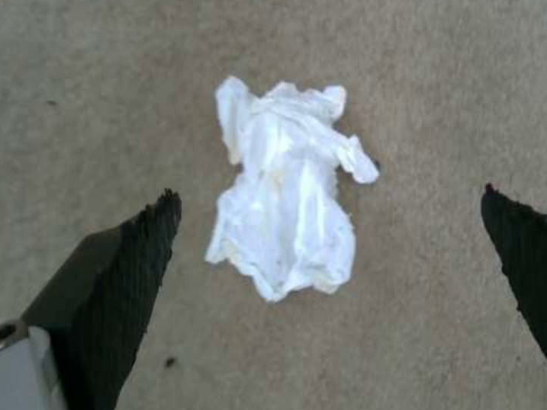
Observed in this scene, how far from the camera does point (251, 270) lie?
0.215m

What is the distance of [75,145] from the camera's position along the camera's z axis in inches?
10.03

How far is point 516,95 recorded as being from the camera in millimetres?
225

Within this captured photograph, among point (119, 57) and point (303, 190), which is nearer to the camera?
point (303, 190)

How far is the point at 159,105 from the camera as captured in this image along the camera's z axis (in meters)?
0.254

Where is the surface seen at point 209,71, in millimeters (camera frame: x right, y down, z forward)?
(-42, -68, 255)

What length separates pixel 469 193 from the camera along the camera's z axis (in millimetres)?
215

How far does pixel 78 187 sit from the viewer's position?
0.247 m

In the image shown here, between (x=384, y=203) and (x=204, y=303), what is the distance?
0.115m

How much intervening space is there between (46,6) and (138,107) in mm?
102

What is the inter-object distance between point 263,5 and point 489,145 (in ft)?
0.545

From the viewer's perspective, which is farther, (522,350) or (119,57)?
(119,57)

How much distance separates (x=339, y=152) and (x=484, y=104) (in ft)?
0.322

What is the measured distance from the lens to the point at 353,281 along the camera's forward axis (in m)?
0.212

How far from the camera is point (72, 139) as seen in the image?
0.841 ft

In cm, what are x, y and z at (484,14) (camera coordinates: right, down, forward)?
(14.3, -9.7, 24.1)

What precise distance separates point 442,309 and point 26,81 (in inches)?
11.63

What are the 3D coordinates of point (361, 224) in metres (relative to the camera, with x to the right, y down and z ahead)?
(0.053, 0.009, 0.219)

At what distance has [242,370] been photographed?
0.683 ft

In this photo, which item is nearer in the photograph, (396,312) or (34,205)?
(396,312)

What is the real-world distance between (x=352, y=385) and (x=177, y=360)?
98 mm
